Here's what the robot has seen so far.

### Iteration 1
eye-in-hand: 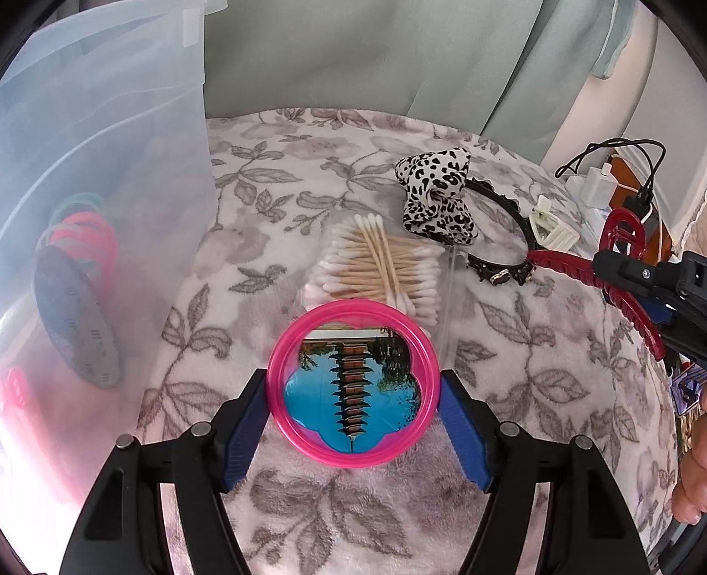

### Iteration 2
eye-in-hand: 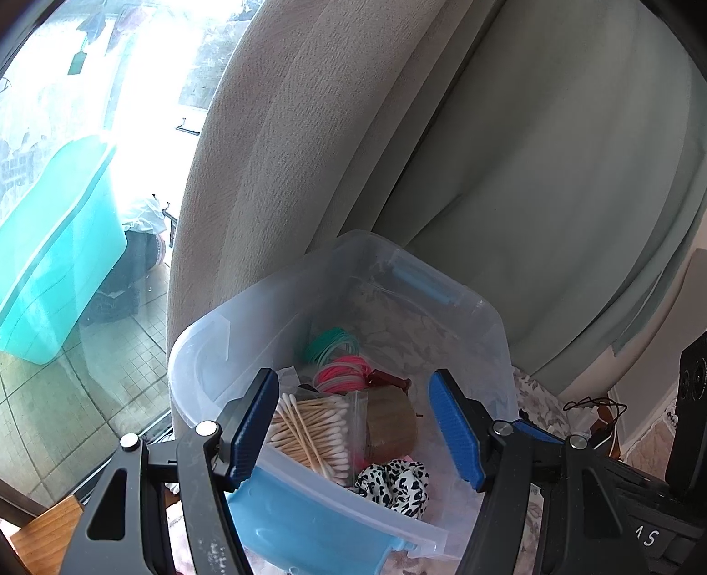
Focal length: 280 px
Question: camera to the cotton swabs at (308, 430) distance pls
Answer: 0.184 meters.

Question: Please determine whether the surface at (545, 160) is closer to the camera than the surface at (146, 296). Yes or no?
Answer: Yes.

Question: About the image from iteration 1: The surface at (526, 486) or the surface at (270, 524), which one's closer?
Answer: The surface at (526, 486) is in front.

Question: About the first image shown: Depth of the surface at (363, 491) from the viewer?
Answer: About 0.103 meters.

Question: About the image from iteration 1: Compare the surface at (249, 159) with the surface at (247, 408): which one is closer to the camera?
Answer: The surface at (247, 408), by the look of it.

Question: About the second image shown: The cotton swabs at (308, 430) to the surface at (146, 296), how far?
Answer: They're about 1.059 meters apart.

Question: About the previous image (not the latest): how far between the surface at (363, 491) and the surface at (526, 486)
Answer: Looks like 0.082 meters.

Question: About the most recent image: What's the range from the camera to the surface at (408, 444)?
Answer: It's 0.222 meters away.

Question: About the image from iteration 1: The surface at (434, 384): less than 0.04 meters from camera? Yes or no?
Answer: No.

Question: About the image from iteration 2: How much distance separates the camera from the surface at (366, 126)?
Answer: 0.172 meters, roughly.

